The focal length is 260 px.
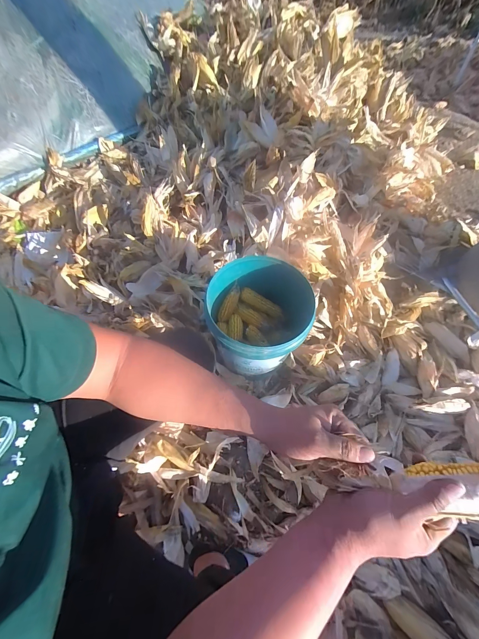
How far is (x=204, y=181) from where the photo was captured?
1190 millimetres

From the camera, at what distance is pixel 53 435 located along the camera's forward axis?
282 mm

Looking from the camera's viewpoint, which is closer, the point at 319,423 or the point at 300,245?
the point at 319,423

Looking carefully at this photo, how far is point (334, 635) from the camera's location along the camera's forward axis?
658 mm

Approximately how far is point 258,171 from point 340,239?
1.515ft

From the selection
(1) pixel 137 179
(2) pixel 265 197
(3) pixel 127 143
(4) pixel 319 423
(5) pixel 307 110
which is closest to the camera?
(4) pixel 319 423

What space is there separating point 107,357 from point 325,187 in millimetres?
1019

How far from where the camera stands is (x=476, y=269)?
3.598 feet

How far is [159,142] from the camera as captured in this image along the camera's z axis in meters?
1.461

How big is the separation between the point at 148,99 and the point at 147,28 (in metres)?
0.551

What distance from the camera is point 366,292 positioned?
42.40 inches

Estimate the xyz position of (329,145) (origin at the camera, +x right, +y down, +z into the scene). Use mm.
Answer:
(380, -729, 1097)

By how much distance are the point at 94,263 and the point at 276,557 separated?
1176 mm

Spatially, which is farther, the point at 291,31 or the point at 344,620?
the point at 291,31

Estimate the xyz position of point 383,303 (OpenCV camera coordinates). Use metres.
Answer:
(0.616, -0.068, 1.115)

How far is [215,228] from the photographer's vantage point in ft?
3.627

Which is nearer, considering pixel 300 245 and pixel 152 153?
pixel 300 245

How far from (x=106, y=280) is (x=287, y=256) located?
0.744 metres

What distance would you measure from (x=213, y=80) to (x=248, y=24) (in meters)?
0.569

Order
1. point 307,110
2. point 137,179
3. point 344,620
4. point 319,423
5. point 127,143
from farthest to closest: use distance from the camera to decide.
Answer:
point 127,143 > point 137,179 > point 307,110 > point 344,620 > point 319,423

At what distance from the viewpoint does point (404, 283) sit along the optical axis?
1.196 meters

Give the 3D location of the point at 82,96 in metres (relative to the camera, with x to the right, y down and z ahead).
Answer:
(-0.943, -1.337, 1.567)

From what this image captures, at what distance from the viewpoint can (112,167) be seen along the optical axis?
4.903 ft
